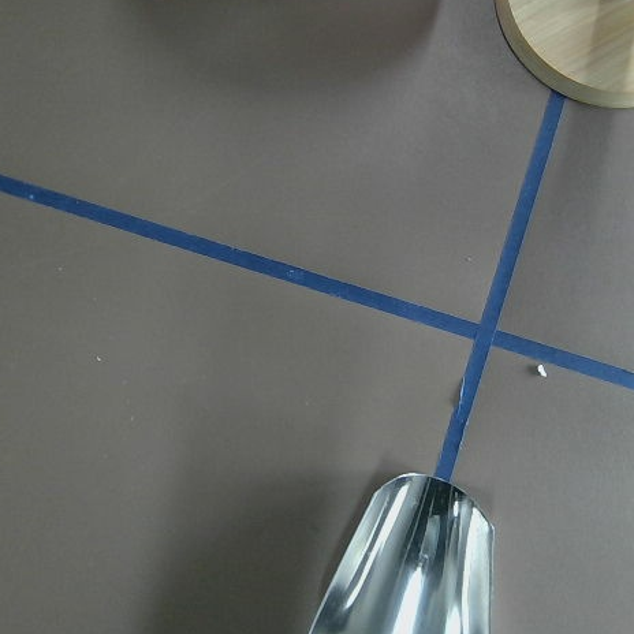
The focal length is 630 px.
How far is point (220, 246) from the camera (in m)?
0.383
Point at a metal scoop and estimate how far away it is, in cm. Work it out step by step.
Location: (413, 575)
Edges: (345, 555), (491, 555)
Size in the image = 491 - 345 = 146 px
Physical size ≈ 8.3 cm
Depth = focal length * physical size / size in the image = 630 * 8.3 / 146 = 35.8 cm
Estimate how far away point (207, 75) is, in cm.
39.2
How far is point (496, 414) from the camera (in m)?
0.376
